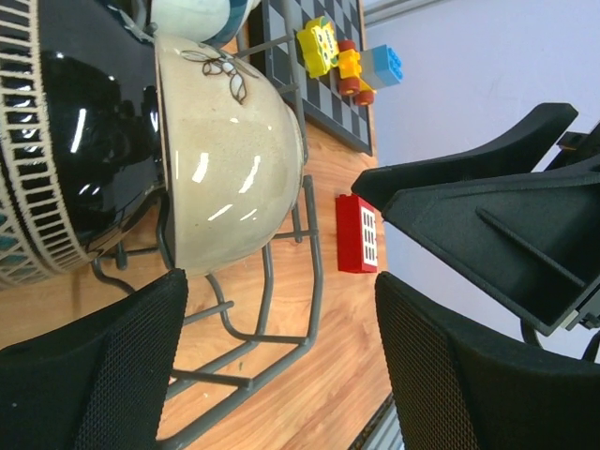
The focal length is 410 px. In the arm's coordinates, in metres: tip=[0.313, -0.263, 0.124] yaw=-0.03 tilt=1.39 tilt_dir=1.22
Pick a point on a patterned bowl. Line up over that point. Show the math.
Patterned bowl: at (21, 175)
Spot straight below the gripper: (81, 298)
Offset right in the picture ~ -0.084 m
Offset up in the picture ~ 0.010 m
Picture right, in the arm's axes = (cos(yaw), sin(yaw)) = (cos(-0.03), sin(-0.03)) = (1.000, -0.030)
Picture up, in the arm's axes = (-sin(yaw), cos(yaw)) = (0.030, 1.000)
Move = offset right * picture right + offset up * picture up = -0.084 * (1.000, -0.030) + 0.010 * (0.030, 1.000) = (-0.084, 0.013) m
Target = tip + move = (0.313, -0.263) + (-0.084, 0.013) = (0.229, -0.250) m
Length of the move = sqrt((-0.084)**2 + 0.013**2) = 0.085 m
Lined up to begin with (within 0.02 m)? 0.085 >= 0.02, so no
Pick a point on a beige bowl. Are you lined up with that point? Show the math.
Beige bowl: at (233, 152)
Spot straight below the gripper: (81, 298)
Offset right in the picture ~ -0.017 m (measured in the arm's xy plane; from this camera angle, the point appears right of the landing spot)
Offset up in the picture ~ 0.046 m
Picture right, in the arm's axes = (cos(yaw), sin(yaw)) = (cos(-0.03), sin(-0.03)) = (1.000, -0.030)
Picture up, in the arm's axes = (-sin(yaw), cos(yaw)) = (0.030, 1.000)
Move = offset right * picture right + offset up * picture up = -0.017 * (1.000, -0.030) + 0.046 * (0.030, 1.000) = (-0.016, 0.047) m
Target = tip + move = (0.313, -0.263) + (-0.016, 0.047) = (0.297, -0.216) m
Length of the move = sqrt((-0.016)**2 + 0.047**2) = 0.050 m
Lined up (within 0.02 m)? 0.050 >= 0.02, so no
